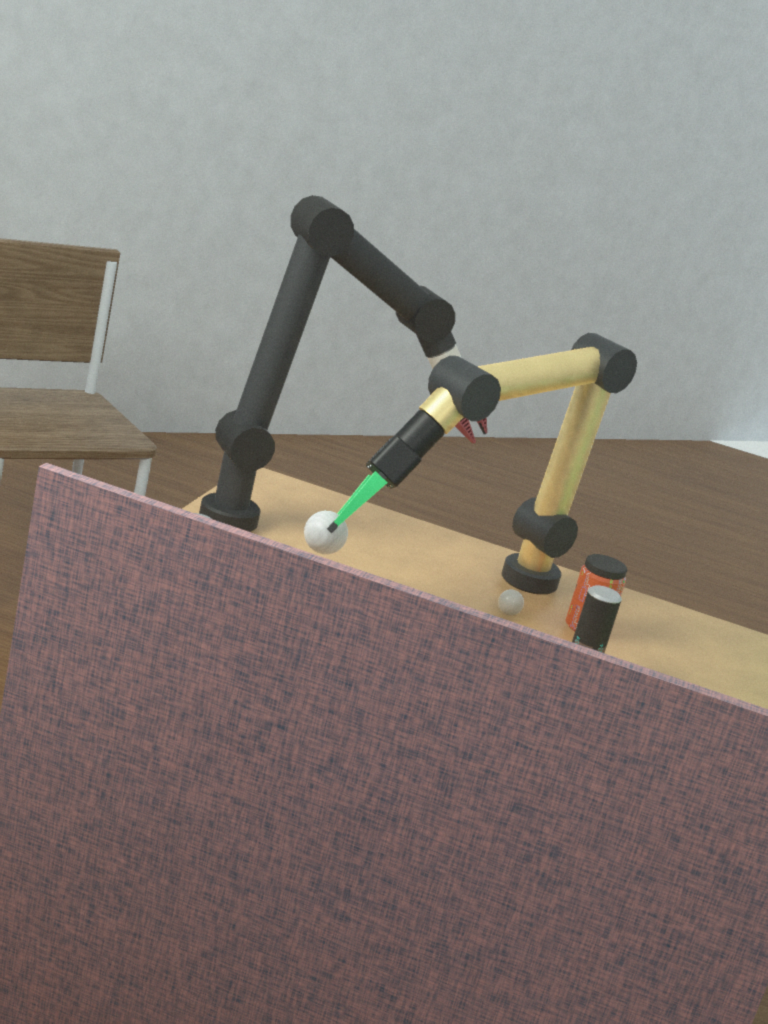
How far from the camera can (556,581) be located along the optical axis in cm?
246.5

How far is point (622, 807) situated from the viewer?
178.7 cm

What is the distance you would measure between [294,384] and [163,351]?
0.56 metres

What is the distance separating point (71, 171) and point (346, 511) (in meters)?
2.73

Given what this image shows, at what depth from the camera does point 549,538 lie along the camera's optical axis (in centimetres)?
241.7

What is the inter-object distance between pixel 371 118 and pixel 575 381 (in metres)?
2.92

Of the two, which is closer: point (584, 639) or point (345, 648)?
point (345, 648)

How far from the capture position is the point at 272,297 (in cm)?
505.1

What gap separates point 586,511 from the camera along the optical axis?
209.15 inches

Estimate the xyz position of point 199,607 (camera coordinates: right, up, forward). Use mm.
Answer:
(-243, -126, 1882)

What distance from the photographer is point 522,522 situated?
2.45 metres

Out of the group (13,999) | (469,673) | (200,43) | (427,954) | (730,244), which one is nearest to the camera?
(469,673)

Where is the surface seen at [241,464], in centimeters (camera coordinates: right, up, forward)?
(-23.5, 7.8, 235.3)

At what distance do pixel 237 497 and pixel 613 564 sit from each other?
0.63 m

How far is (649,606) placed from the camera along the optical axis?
2.53 meters

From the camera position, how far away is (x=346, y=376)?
5375 mm

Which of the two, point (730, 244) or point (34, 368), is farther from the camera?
point (730, 244)
